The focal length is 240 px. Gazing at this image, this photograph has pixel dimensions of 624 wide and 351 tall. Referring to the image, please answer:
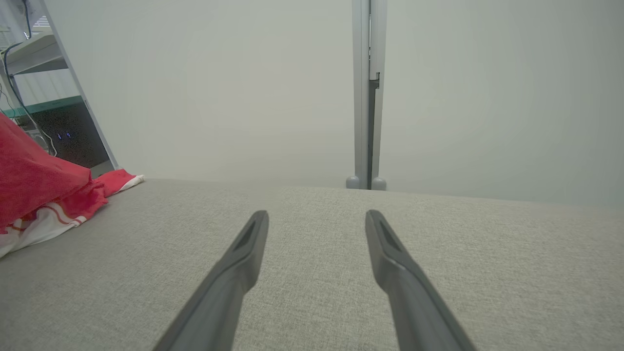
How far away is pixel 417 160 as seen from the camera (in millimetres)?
602

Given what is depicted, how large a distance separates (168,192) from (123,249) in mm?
160

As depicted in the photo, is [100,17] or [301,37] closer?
[301,37]

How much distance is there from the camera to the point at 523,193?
0.55 metres

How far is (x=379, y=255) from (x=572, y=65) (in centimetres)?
63.5

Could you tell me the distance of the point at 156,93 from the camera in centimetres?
74.8

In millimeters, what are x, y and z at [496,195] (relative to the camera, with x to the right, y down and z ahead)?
(446, 8, 574)

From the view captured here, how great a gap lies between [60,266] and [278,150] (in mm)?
531

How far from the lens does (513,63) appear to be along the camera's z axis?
458mm

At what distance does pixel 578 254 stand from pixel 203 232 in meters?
0.38

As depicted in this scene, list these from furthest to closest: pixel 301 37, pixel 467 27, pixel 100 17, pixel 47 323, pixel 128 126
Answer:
pixel 128 126 → pixel 100 17 → pixel 301 37 → pixel 467 27 → pixel 47 323

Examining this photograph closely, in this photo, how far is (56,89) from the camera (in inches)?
75.49

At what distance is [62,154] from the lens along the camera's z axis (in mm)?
1365

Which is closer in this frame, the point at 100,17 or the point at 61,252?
the point at 61,252

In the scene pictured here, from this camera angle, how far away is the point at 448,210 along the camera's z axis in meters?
0.29

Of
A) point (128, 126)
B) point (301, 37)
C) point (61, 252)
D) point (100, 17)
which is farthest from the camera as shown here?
point (128, 126)

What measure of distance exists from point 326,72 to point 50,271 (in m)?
0.60

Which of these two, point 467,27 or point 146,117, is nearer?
point 467,27

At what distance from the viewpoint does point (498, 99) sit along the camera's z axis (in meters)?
0.49

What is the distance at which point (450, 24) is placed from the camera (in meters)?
0.47

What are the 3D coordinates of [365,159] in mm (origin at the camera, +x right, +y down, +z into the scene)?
(145, -89, 649)

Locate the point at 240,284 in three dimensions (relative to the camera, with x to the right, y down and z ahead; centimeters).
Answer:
(-2.3, 3.0, 7.9)

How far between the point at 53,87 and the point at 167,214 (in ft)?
8.68
